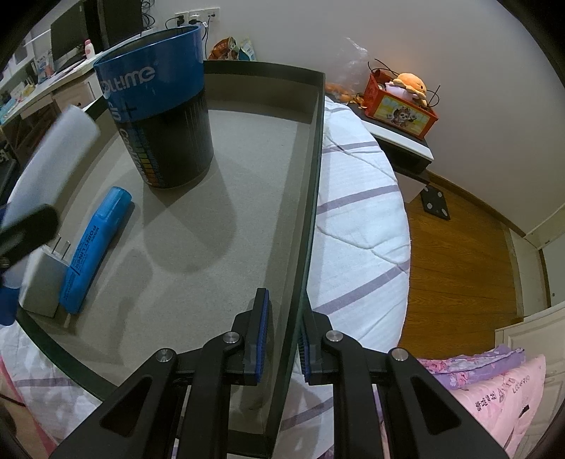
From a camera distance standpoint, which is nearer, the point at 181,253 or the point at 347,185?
the point at 181,253

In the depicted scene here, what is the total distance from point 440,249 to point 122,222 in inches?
57.38

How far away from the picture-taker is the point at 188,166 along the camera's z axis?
0.461 feet

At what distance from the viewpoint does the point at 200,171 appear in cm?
15.6

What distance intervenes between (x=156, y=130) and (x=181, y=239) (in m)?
0.07

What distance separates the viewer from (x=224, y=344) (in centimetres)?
7.4

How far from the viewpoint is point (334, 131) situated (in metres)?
0.22

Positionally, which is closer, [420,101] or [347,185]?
[347,185]

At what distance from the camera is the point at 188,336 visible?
11.5cm

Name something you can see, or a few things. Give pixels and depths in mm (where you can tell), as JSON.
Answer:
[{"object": "white plug", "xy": [42, 282]}, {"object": "blue marker", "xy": [94, 247], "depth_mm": 115}, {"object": "orange plush toy", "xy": [411, 83], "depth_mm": 634}, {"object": "red box", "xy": [399, 106], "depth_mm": 715}]

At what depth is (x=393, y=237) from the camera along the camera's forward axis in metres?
0.17

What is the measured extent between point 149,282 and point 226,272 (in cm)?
5.4

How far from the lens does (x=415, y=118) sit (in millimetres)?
738

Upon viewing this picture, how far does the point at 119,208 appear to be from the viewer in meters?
0.13

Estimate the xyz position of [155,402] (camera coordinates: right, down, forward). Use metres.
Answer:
(-0.036, 0.047, 0.043)

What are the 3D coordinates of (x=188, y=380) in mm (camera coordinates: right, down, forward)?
(-33, 50, 62)

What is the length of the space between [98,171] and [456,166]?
1798 mm

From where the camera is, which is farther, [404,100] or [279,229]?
[404,100]
